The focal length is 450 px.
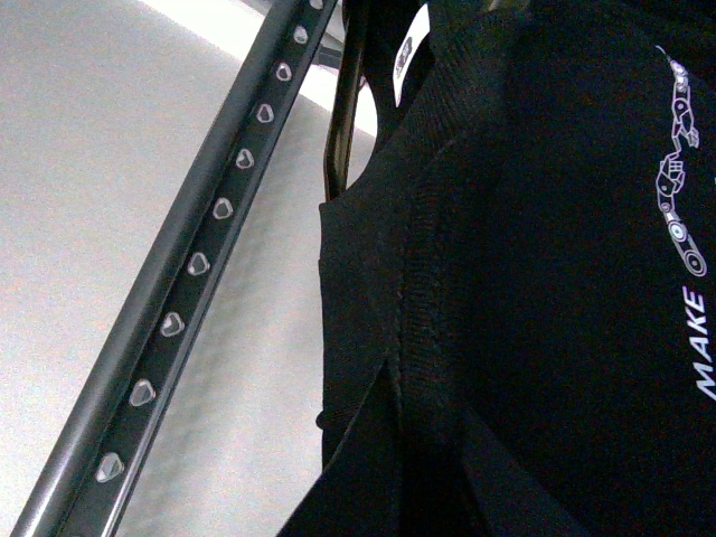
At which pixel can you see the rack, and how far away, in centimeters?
(199, 265), 36.9 centimeters

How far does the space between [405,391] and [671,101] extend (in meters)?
0.26

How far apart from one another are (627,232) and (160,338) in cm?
31.7

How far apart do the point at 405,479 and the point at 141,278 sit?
318 mm

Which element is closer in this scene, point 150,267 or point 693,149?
point 693,149

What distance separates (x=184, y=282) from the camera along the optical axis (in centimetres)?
36.0

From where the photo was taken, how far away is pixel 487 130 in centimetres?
7.8

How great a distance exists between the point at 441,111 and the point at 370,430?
0.199 feet

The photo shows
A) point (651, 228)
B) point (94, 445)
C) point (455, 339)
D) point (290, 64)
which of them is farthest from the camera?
point (290, 64)

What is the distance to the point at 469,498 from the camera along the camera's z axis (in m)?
0.06

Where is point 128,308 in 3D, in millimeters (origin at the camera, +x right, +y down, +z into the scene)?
(-169, 25, 327)

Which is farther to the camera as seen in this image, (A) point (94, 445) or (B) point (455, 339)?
(A) point (94, 445)

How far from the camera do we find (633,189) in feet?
0.72

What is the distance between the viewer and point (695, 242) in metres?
0.22

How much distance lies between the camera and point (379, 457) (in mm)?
63

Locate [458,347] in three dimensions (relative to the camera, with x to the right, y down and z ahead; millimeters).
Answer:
(16, 11, 70)

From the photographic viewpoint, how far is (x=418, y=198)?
7.5 centimetres

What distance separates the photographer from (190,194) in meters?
0.37
